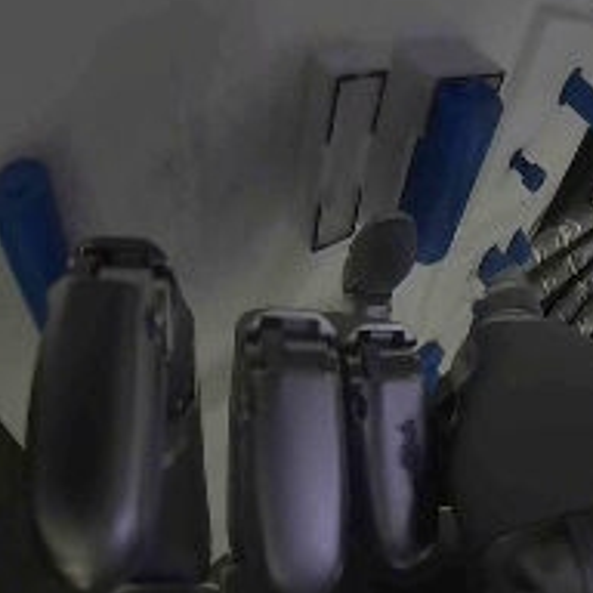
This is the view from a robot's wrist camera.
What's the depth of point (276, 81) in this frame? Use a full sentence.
Point (276, 81) appears at a camera distance of 10.3 cm.

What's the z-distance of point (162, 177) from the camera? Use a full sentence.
Measured from the camera, point (162, 177) is 10.4 cm away.

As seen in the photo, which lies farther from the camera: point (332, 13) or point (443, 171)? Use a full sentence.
Of the two, point (332, 13) and point (443, 171), the farther is point (443, 171).

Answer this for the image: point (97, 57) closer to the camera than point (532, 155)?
Yes

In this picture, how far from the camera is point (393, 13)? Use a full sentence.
The depth of point (393, 13) is 10.6 cm.

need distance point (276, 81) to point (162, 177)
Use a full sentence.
A straight line from point (276, 81) to point (162, 177) would be 3.5 cm long.

